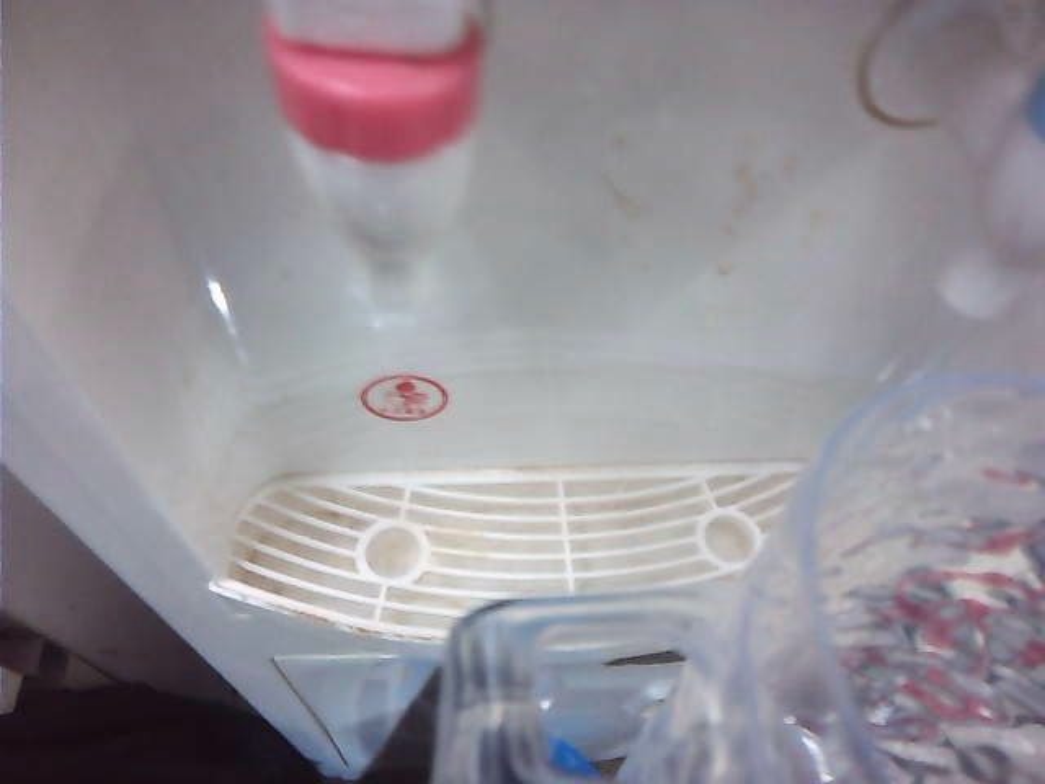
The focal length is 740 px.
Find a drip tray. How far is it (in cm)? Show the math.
Location: (524, 547)
Edge pixels: (228, 563), (760, 544)
Span in pixels = √((760 - 228)² + (563 - 544)²) = 532 px
Real span ≈ 18.3 cm
Depth = focal length · real span / span in pixels = 740 · 18.3 / 532 = 25.5 cm
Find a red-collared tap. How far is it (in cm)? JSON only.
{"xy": [376, 97], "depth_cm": 8.4}
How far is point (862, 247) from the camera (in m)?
0.183
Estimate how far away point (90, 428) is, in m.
0.160
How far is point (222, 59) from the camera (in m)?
0.127
